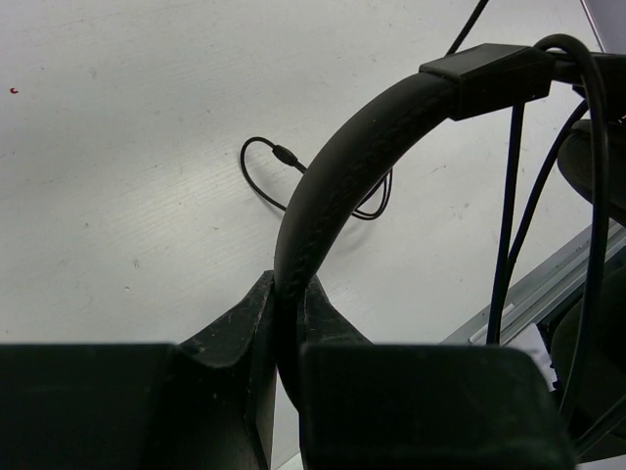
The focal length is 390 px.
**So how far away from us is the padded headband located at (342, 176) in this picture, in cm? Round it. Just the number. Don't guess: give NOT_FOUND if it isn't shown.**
10

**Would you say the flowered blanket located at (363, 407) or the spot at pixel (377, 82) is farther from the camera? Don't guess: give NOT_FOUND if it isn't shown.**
NOT_FOUND

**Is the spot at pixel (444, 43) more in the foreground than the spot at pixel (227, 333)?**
No.

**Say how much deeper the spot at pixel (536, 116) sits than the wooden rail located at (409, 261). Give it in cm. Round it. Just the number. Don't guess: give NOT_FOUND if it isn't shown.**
NOT_FOUND

